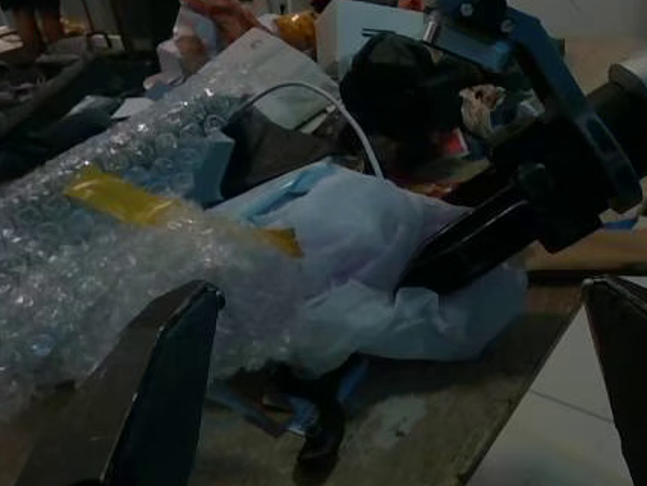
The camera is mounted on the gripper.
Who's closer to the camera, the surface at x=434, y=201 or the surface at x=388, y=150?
surface at x=434, y=201
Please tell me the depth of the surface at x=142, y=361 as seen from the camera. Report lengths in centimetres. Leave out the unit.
8.1
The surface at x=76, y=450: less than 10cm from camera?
yes
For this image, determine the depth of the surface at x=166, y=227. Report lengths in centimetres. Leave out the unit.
25.4
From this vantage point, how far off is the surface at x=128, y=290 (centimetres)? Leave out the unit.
24.4
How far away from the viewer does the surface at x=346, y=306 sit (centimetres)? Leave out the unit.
27.6
